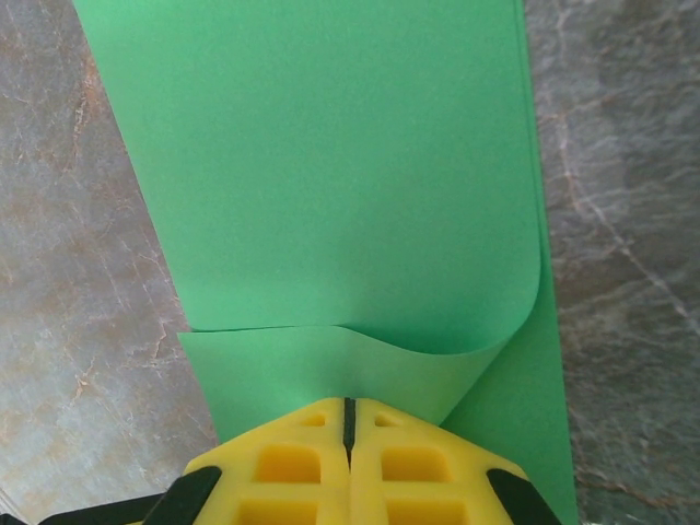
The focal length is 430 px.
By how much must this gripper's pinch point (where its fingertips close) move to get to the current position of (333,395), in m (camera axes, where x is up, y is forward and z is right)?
(0.005, 0.002, -0.005)

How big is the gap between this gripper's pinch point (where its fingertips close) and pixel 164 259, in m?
0.071

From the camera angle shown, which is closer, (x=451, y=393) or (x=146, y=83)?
(x=451, y=393)

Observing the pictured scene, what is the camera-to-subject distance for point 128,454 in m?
0.194

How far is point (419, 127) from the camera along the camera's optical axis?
0.215ft

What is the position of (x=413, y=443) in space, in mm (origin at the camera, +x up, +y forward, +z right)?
(-31, 71, 10)

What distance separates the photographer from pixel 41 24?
4.78 inches

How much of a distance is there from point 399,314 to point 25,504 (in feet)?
1.765

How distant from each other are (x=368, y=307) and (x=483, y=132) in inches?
1.52

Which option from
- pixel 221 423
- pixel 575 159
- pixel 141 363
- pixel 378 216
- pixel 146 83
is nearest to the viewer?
pixel 575 159

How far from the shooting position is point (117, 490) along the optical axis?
0.224m

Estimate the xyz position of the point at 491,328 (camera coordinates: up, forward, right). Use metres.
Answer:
(-0.011, 0.069, 0.022)

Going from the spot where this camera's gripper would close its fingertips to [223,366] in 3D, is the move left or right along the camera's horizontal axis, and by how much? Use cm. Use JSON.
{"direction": "left", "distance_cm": 3.7}

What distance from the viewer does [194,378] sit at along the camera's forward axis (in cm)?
13.4

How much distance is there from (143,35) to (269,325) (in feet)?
0.237

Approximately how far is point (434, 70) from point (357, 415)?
0.200 feet

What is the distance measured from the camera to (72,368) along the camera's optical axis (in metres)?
0.203

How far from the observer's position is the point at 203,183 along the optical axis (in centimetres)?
10.0

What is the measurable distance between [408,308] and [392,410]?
0.83 inches

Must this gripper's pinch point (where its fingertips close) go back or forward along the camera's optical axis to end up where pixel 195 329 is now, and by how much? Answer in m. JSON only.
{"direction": "forward", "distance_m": 0.029}

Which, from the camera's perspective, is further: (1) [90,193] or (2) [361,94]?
(1) [90,193]

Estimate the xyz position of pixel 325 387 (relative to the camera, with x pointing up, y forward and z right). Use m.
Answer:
(-0.029, 0.096, -0.007)

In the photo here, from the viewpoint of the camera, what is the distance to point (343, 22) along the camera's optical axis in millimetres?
67

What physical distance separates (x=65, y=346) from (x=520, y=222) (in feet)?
0.707

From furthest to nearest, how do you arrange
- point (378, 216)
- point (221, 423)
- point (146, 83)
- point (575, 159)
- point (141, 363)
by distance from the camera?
point (141, 363) → point (221, 423) → point (146, 83) → point (378, 216) → point (575, 159)

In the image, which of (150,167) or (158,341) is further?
(158,341)

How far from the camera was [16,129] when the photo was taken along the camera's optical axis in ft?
0.505
